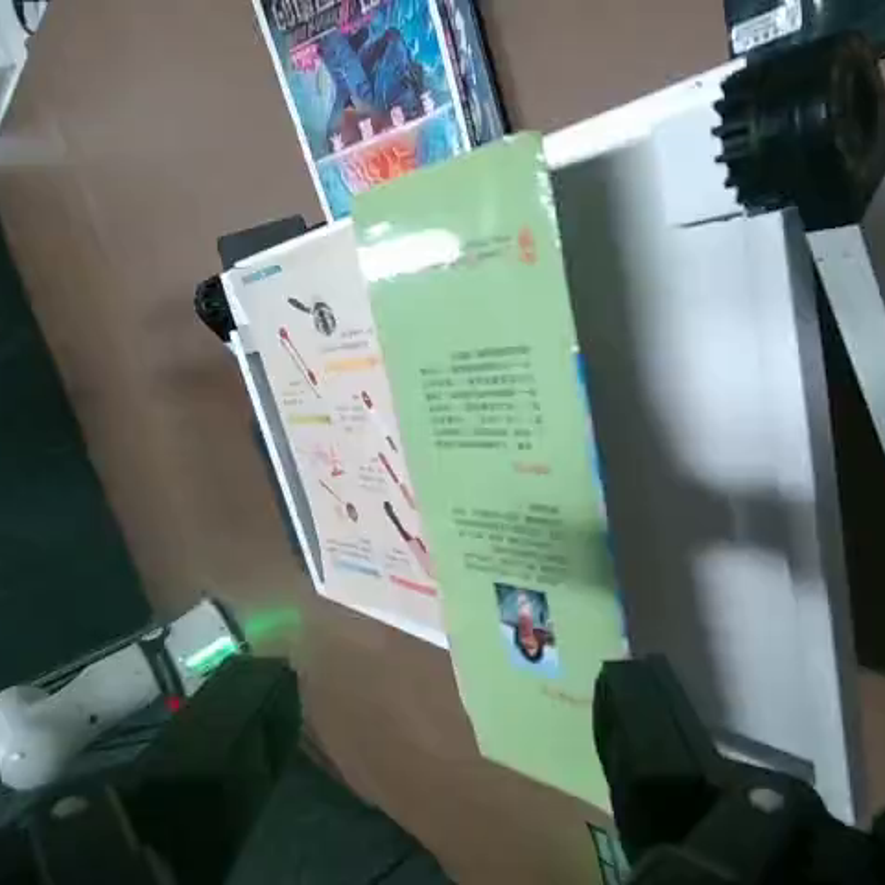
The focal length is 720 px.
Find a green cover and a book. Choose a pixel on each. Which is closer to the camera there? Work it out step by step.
Green cover: at (458, 238), depth ≈ 22.6 cm
Book: at (364, 65), depth ≈ 46.5 cm
Depths: 22.6 < 46.5
Closer to the camera: green cover
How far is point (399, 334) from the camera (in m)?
0.260
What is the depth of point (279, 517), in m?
0.940
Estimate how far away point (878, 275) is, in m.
0.197
